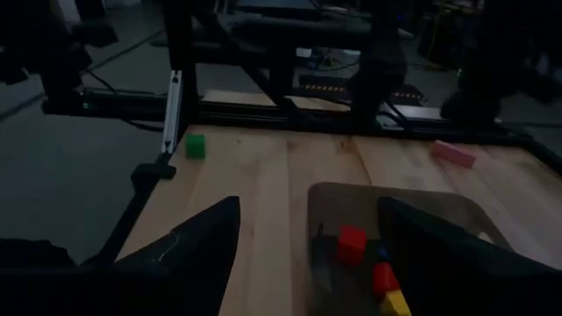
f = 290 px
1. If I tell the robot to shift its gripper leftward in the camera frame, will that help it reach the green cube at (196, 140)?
Yes.
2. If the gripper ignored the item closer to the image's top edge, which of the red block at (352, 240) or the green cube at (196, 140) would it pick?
The red block.
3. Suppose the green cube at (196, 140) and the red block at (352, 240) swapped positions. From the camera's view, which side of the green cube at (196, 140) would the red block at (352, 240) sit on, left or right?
Left.
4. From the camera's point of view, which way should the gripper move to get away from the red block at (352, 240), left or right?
Left.
